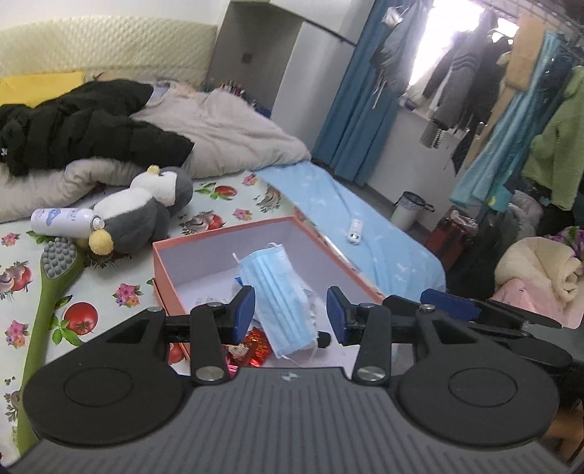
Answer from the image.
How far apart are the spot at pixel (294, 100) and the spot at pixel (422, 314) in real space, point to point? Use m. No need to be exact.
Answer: 2.3 metres
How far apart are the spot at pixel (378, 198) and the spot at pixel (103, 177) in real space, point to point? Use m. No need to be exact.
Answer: 2.4 metres
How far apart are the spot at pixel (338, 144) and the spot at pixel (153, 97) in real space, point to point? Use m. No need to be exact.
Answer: 2.0 metres
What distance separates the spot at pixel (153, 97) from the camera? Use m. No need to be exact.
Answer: 1.0 metres
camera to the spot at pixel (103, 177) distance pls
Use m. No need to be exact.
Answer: 0.6 metres
